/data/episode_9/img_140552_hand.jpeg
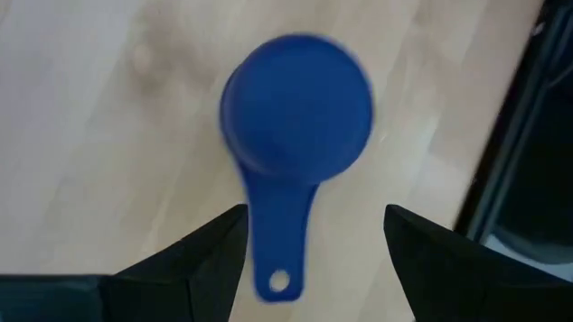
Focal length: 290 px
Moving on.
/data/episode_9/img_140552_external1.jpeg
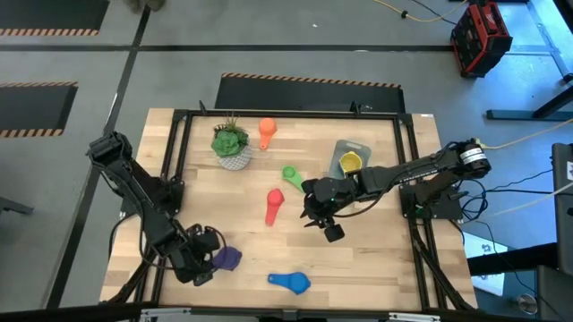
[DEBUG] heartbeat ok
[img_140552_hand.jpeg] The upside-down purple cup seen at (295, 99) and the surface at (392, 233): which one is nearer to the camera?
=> surface at (392, 233)
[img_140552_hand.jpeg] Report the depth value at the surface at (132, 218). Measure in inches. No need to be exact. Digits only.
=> 6
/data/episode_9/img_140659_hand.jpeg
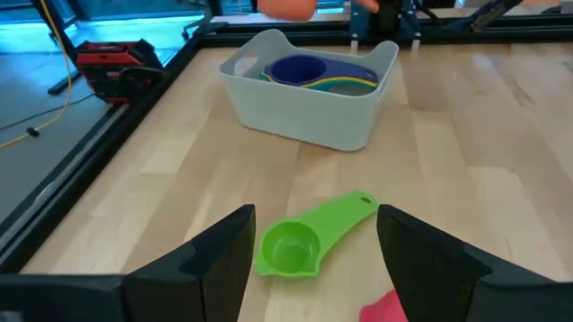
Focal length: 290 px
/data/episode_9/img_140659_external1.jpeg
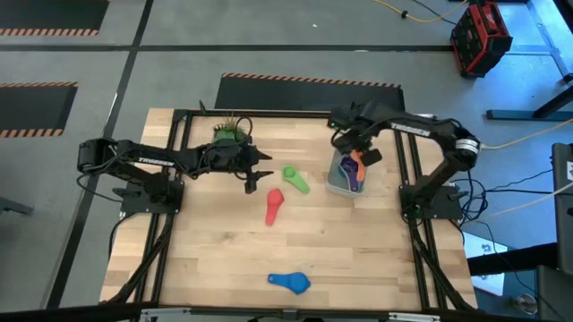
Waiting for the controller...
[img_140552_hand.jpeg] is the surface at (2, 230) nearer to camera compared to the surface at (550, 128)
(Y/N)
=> Y
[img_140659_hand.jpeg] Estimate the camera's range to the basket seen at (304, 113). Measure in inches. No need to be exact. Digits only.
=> 13
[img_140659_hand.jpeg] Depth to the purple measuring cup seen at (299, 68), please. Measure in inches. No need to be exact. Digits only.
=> 15
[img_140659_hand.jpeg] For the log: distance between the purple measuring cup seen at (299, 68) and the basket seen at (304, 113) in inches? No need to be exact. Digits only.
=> 4
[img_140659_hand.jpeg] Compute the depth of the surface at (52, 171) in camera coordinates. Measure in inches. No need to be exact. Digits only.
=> 64
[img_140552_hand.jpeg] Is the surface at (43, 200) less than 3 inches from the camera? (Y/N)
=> N
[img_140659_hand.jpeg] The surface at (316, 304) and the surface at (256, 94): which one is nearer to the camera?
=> surface at (316, 304)
